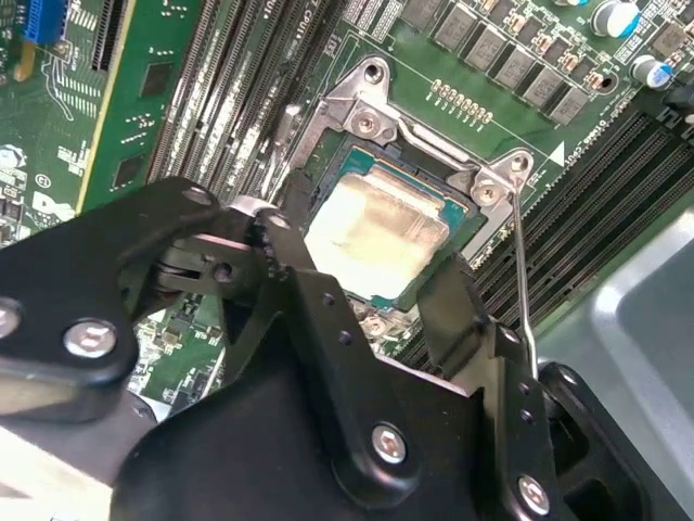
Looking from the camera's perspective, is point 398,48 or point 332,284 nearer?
point 332,284

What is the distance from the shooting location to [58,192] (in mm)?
152

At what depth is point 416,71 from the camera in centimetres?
12.5

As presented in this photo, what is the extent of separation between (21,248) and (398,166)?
0.10 metres

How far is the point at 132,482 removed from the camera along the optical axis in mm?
51

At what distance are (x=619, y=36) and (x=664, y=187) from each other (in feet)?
0.19

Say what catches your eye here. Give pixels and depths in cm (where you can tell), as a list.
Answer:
- thin wire locking lever [521,272]
- cpu [374,234]: 14.9 cm

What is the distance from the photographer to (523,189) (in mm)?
145

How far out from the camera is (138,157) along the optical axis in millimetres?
128

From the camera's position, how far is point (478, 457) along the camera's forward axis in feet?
0.25

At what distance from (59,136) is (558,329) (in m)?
0.20

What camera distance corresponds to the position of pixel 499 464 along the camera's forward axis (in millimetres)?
70

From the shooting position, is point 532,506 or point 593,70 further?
point 593,70

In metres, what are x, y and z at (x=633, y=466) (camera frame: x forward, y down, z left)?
(0.089, 0.043, -0.060)

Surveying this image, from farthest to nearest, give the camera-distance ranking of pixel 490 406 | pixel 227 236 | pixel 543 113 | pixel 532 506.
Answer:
pixel 543 113, pixel 227 236, pixel 490 406, pixel 532 506

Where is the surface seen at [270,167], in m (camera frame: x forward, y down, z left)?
(0.143, -0.030, 0.025)

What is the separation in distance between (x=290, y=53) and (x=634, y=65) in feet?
0.33

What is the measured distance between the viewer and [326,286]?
9.0cm
